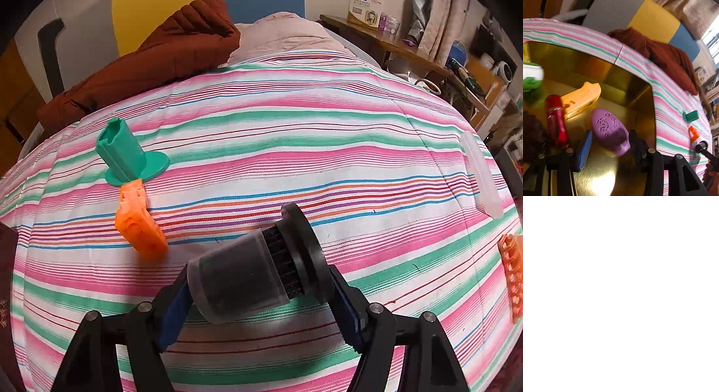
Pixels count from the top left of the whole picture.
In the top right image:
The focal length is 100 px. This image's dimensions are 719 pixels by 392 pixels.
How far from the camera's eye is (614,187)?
0.321 feet

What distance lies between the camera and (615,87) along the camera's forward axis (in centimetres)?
18.7

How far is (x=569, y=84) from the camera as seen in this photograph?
147 mm

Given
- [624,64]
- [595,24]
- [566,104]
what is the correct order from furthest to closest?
[595,24] → [624,64] → [566,104]

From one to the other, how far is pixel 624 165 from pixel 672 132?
15.9 cm

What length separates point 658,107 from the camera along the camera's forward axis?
0.23 meters

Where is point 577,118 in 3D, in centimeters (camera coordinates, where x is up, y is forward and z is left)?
(-2.9, 12.7, 6.1)

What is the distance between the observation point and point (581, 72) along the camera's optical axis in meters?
0.16

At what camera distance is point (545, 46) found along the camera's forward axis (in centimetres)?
11.4

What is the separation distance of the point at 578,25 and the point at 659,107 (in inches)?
15.58

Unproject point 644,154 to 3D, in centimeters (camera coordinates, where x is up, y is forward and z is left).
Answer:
(-4.7, 7.1, -2.1)

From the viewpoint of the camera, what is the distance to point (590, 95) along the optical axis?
0.13m

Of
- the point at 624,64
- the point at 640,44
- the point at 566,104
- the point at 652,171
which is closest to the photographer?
the point at 652,171

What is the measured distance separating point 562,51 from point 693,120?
0.42m

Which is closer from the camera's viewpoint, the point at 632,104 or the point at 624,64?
the point at 632,104

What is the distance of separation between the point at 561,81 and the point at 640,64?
23.7 centimetres

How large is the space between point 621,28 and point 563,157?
2.833ft

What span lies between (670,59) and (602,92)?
14.68 inches

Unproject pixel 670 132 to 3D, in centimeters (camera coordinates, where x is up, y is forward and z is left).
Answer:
(-8.4, 21.4, -12.7)

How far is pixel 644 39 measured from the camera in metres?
0.33

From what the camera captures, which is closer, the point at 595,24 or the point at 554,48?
the point at 554,48

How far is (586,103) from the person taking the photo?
125mm

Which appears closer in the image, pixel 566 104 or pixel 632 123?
pixel 566 104
